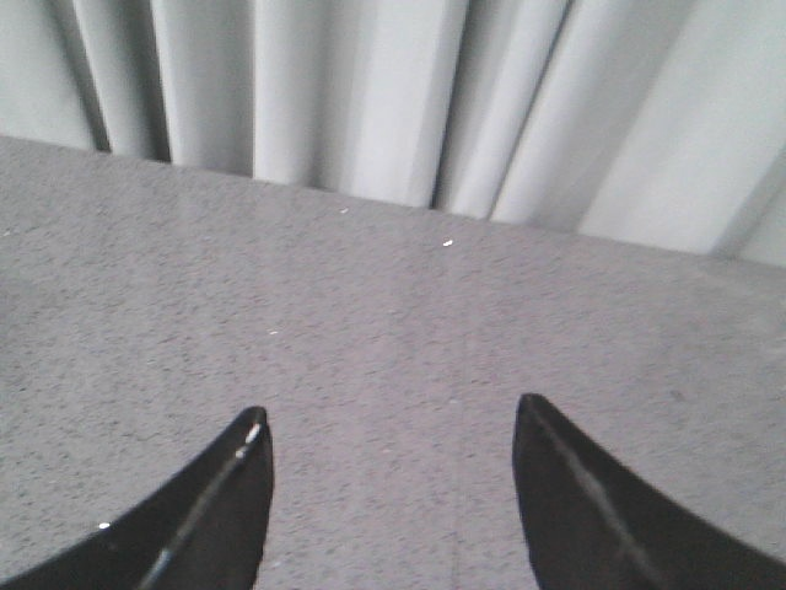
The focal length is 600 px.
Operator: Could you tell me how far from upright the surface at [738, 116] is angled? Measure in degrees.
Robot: 1
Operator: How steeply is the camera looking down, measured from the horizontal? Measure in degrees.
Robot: 44
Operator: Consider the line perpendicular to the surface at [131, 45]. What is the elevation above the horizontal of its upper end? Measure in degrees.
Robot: 1
